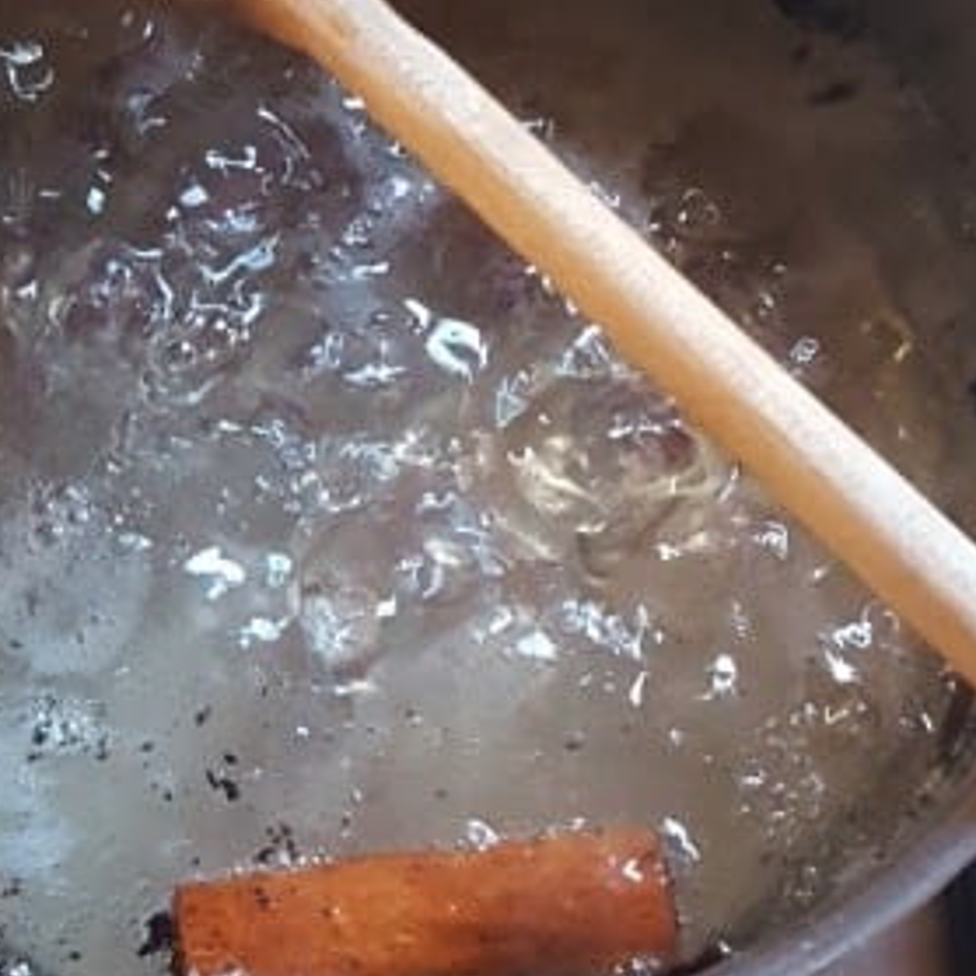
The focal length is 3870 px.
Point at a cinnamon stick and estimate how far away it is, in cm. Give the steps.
Position in the image: (425, 925)
Edges: (176, 953), (673, 897)
Size in pixels = √((673 - 176)² + (953 - 897)²) = 500 px
Actual size ≈ 6.9 cm
Distance = focal length · actual size / size in pixels = 3870 · 6.9 / 500 = 53.4 cm
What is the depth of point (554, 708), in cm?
56.7
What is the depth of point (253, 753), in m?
0.56
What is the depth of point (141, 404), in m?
0.59
